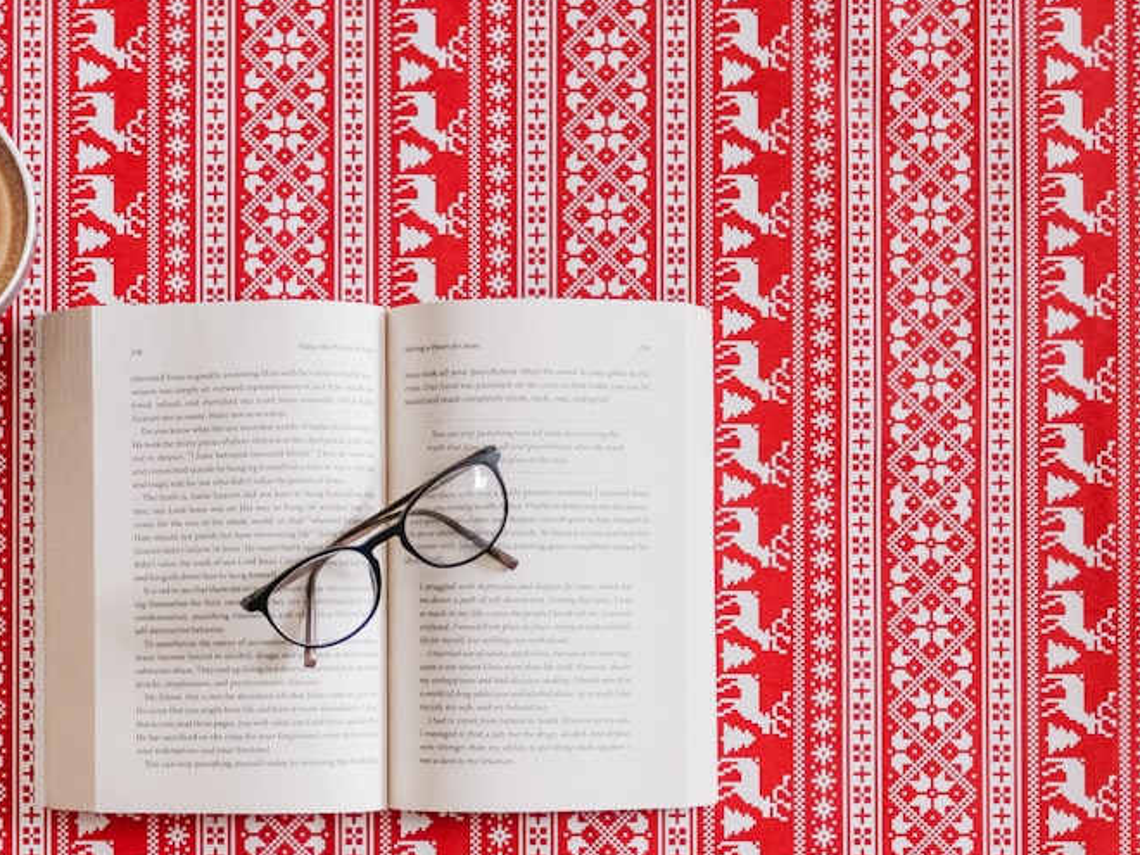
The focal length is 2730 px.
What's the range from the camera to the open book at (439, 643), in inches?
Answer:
45.4 inches or so.
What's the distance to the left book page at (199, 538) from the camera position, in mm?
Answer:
Somewhere near 1151 millimetres.
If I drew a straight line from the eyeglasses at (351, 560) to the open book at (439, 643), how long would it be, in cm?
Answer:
roughly 5.1 centimetres
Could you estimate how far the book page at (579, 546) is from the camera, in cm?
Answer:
115.1 centimetres or so.
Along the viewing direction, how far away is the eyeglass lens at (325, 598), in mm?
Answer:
Close to 1148 millimetres.
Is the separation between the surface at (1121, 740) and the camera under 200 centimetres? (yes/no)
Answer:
yes
